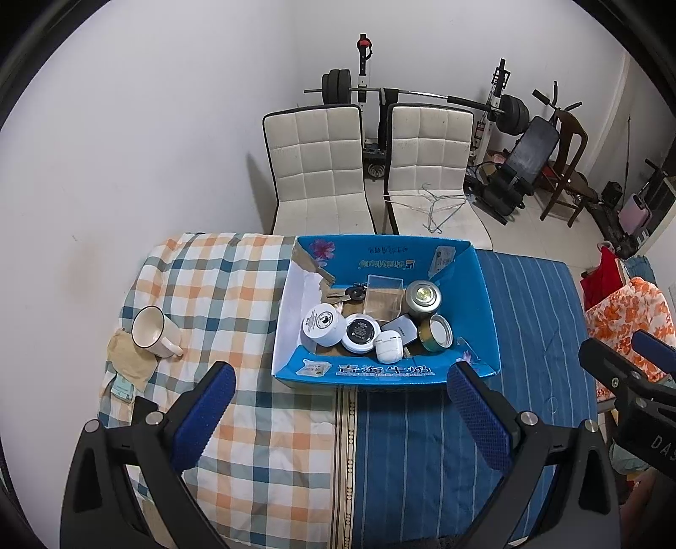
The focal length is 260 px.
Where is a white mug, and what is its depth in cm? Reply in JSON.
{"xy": [151, 334], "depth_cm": 42.2}
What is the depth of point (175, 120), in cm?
50.2
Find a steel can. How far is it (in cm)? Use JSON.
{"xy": [423, 298], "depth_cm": 43.3}
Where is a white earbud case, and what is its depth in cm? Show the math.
Pixel: (389, 346)
Edge pixels: (386, 331), (391, 363)
Size in the image = sqrt((391 - 386)**2 + (363 - 331)**2) = 32 px
Real size ~ 5.3 cm
Depth = focal length * real size / size in the image = 260 * 5.3 / 32 = 43.1 cm
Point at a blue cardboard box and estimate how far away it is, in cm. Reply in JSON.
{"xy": [486, 313], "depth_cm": 36.2}
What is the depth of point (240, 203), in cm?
103.8
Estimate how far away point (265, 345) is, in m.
0.459
